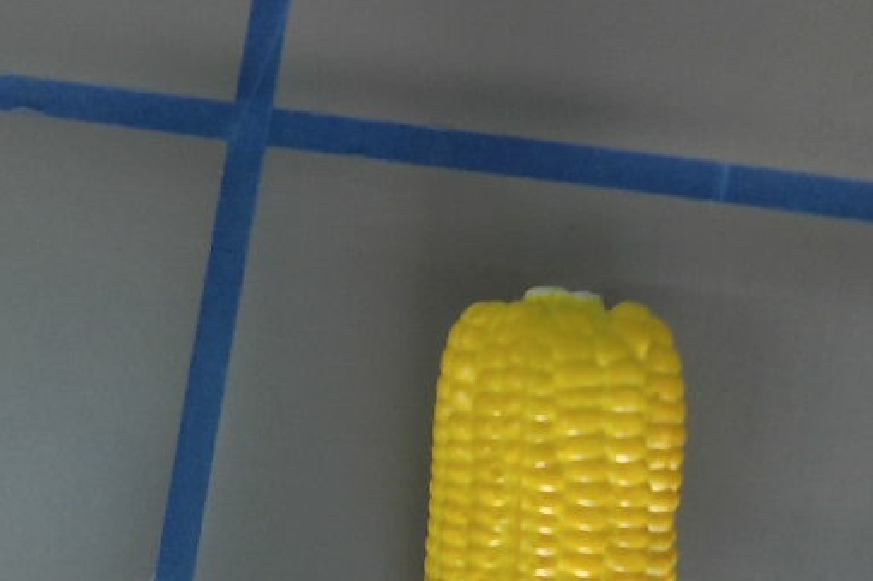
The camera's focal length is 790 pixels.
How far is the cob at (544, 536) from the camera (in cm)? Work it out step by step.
Physical size ≈ 4.8 cm
Edges: (428, 529), (676, 544)
Apparent size = √((676 − 428)² + (544 − 529)²) = 248 px
Distance from the camera = focal length × physical size / apparent size = 790 × 4.8 / 248 = 15.3 cm
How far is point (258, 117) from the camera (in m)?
0.199
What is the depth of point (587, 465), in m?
0.143
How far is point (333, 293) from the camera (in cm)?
19.6
